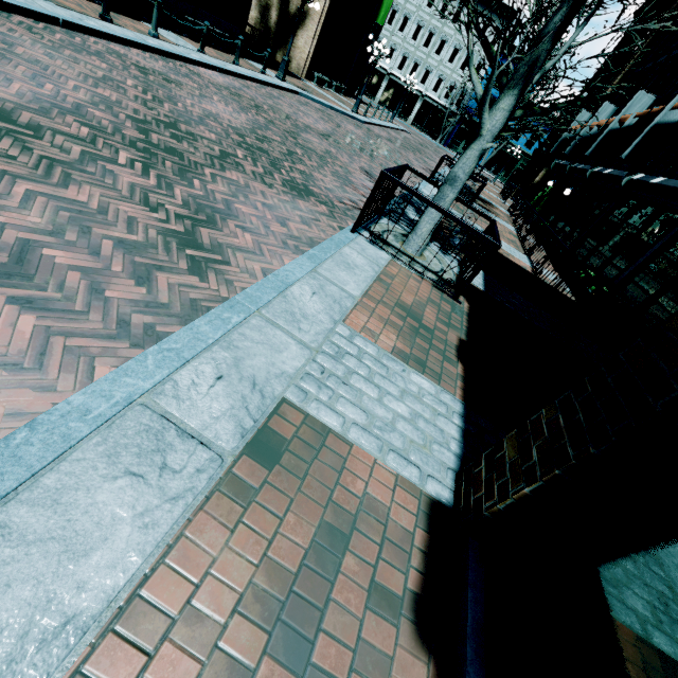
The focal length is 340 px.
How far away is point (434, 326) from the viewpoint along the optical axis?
4.48 metres

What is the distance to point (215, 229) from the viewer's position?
13.0 feet

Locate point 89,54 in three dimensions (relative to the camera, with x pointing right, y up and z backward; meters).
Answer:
(-4.74, 5.41, -6.45)

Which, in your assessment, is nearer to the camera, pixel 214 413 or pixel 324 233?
pixel 214 413

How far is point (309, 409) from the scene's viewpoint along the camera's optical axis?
97.8 inches

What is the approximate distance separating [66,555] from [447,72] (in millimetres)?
51676

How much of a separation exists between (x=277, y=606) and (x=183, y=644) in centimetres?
40

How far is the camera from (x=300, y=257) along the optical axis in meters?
4.07

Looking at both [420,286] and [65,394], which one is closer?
[65,394]

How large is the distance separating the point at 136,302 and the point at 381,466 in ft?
7.42

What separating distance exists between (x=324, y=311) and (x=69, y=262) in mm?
2156

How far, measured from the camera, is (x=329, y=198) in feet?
22.2

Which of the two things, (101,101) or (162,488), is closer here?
(162,488)

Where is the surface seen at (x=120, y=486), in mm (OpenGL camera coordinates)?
(-1046, -707, -1621)

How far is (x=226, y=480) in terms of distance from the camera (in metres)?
1.89

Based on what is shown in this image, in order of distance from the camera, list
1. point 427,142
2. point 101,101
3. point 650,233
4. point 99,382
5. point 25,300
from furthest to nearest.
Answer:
point 427,142 → point 650,233 → point 101,101 → point 25,300 → point 99,382

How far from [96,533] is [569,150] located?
2700 cm

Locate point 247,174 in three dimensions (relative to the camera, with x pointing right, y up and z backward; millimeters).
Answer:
(-1538, 2766, -5691)

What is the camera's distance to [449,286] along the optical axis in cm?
586

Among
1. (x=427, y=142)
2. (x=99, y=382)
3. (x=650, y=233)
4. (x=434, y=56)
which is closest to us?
(x=99, y=382)

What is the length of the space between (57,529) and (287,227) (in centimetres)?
427

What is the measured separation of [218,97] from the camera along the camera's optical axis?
8.55m

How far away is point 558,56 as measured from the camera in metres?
10.8
